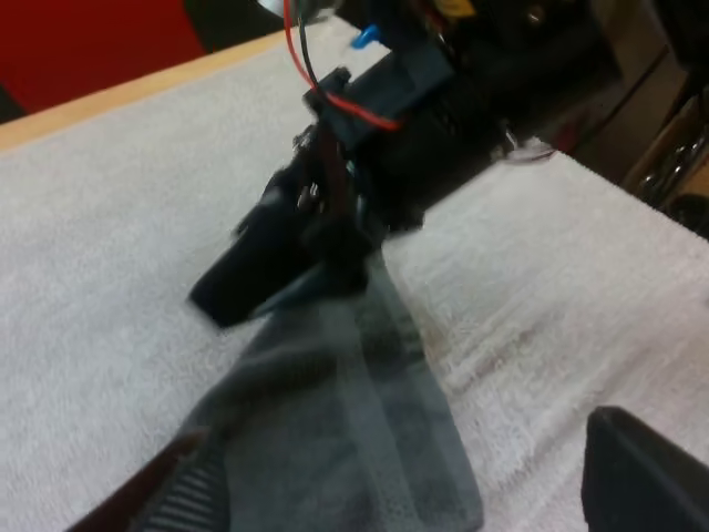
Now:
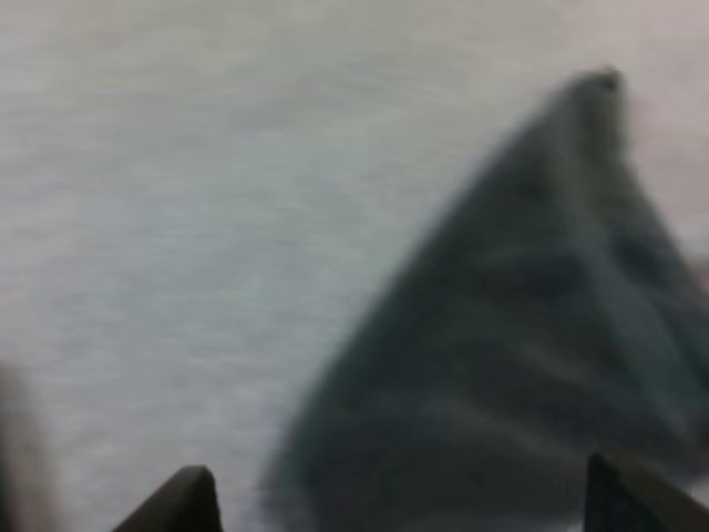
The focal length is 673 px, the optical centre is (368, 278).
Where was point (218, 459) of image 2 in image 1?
out of view
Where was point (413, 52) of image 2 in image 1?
hidden
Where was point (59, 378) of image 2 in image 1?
out of view
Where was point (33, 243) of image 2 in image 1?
out of view
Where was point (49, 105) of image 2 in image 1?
out of view
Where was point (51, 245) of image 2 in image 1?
out of view
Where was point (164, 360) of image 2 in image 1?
out of view
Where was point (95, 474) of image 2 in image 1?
out of view
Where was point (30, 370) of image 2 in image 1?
out of view
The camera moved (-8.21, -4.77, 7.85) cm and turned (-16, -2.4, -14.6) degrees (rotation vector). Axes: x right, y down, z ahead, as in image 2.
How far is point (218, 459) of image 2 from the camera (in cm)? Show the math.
In image 1: out of view, so can't triangulate
Depth ≈ 31.3 cm
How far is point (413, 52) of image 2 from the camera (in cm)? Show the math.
In image 1: hidden, so can't triangulate
Depth ≈ 43.8 cm
